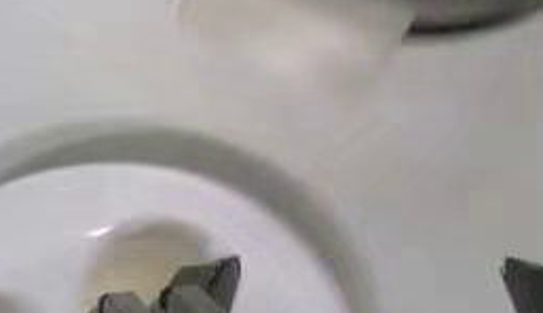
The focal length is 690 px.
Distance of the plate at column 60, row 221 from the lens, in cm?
About 42.2 cm

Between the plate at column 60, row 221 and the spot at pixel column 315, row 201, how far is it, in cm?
About 15.8 cm

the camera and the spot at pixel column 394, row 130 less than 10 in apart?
No

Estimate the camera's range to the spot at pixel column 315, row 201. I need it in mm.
About 464 mm

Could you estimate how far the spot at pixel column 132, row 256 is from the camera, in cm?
About 43.7 cm

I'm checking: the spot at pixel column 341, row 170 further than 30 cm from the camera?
Yes

